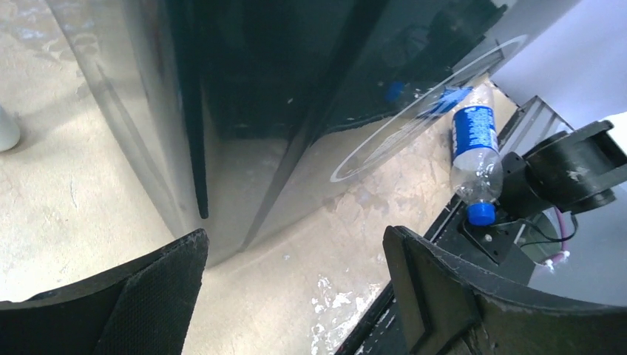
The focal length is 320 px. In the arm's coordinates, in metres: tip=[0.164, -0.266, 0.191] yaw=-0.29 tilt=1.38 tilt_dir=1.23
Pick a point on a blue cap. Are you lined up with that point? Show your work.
Blue cap: pixel (482, 214)
Going straight down, the gripper lands at: (250, 298)
Gap right in the picture ≈ 0.265 m
Gap up in the picture ≈ 0.107 m
Picture right, in the arm's axes = (cos(yaw), sin(yaw)) = (cos(-0.29), sin(-0.29)) = (0.958, -0.286)
Picture up, in the arm's axes = (-sin(yaw), cos(yaw)) = (0.286, 0.958)
Move = gap right × picture right + gap up × picture up = 0.265 × (0.958, -0.286) + 0.107 × (0.286, 0.958) = (0.284, 0.027) m
Goal = tip + move = (0.164, -0.266) + (0.284, 0.027) = (0.448, -0.239) m
Length of the move = √(0.284² + 0.027²) = 0.285 m
Lined up (within 0.02 m)? 0.285 ≥ 0.02, so no
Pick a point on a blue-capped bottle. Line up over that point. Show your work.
Blue-capped bottle: pixel (478, 169)
Going straight down, the gripper lands at: (250, 298)
Gap right in the picture ≈ 0.276 m
Gap up in the picture ≈ 0.172 m
Picture right, in the arm's axes = (cos(yaw), sin(yaw)) = (cos(-0.29), sin(-0.29)) = (0.958, -0.286)
Picture up, in the arm's axes = (-sin(yaw), cos(yaw)) = (0.286, 0.958)
Move = gap right × picture right + gap up × picture up = 0.276 × (0.958, -0.286) + 0.172 × (0.286, 0.958) = (0.314, 0.086) m
Goal = tip + move = (0.164, -0.266) + (0.314, 0.086) = (0.478, -0.180) m
Length of the move = √(0.314² + 0.086²) = 0.326 m
Already lined up (within 0.02 m)? 0.326 ≥ 0.02, so no
